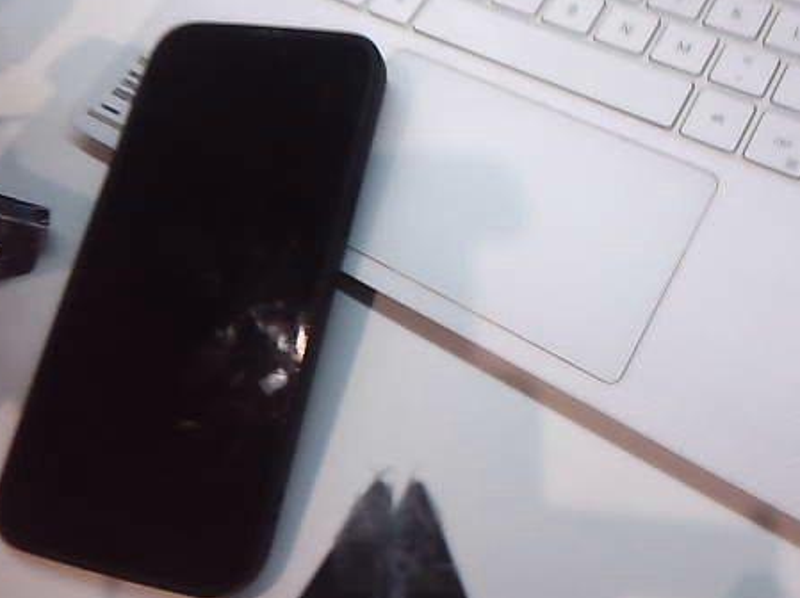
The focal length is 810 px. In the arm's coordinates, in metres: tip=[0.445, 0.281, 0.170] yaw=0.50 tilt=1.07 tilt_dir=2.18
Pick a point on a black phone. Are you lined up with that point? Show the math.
Black phone: at (150, 454)
Spot straight below the gripper: (528, 569)
Gap right in the picture: about -0.099 m
Gap up in the picture: about 0.026 m
Picture right, in the arm's axes = (cos(yaw), sin(yaw)) = (cos(0.50), sin(0.50)) = (0.878, 0.479)
Picture up, in the arm's axes = (-sin(yaw), cos(yaw)) = (-0.479, 0.878)
Move = gap right * picture right + gap up * picture up = -0.099 * (0.878, 0.479) + 0.026 * (-0.479, 0.878) = (-0.099, -0.025) m
New position = tip + move = (0.445, 0.281) + (-0.099, -0.025) = (0.346, 0.256) m
Length of the move = sqrt((-0.099)^2 + (-0.025)^2) = 0.102 m
Lined up (within 0.02 m)? 0.102 >= 0.02, so no
